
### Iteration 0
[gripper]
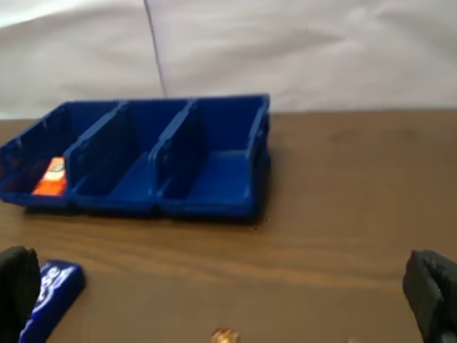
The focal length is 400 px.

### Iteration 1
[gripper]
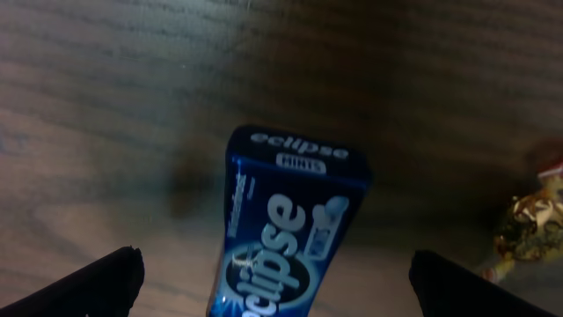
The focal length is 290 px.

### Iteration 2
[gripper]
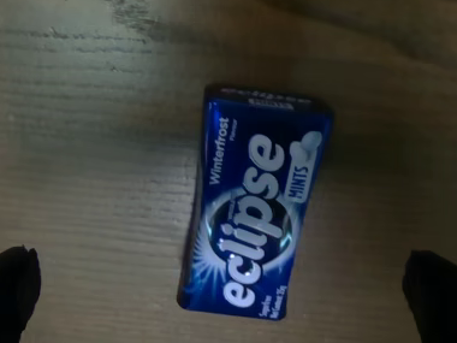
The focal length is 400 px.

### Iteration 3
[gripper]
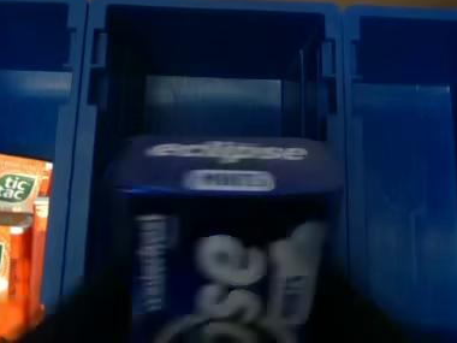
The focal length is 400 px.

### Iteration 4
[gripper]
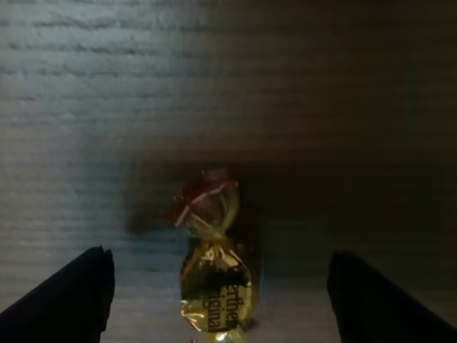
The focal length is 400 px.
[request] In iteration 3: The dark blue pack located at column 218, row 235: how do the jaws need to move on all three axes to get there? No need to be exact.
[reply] Left by 0 centimetres, up by 2 centimetres, back by 1 centimetre
